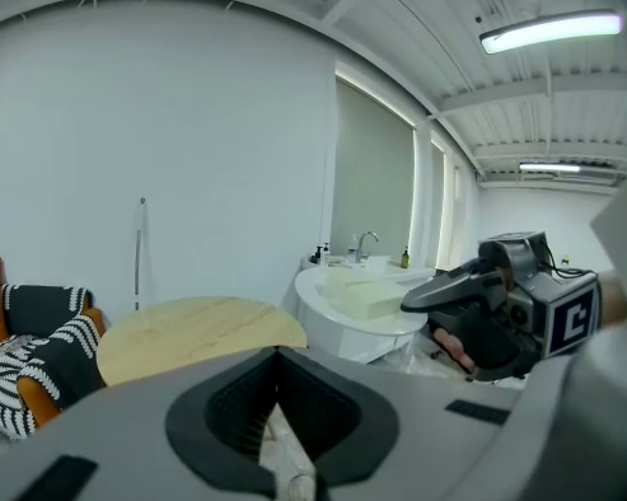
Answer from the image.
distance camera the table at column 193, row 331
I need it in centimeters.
Maybe 44.5 cm.
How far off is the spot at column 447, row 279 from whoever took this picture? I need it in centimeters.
18.5 cm.
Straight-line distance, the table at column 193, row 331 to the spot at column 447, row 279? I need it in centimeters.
I get 57.2 cm.
